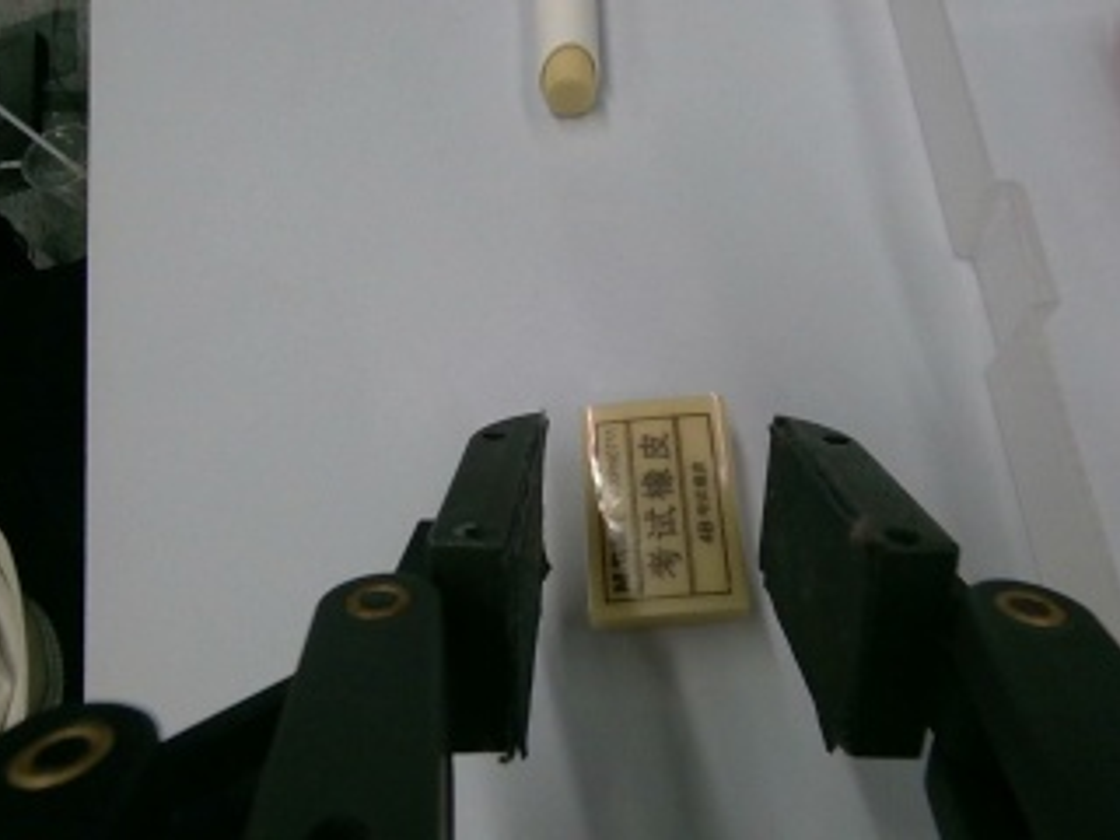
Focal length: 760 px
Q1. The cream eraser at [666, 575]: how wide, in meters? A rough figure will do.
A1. 0.02 meters

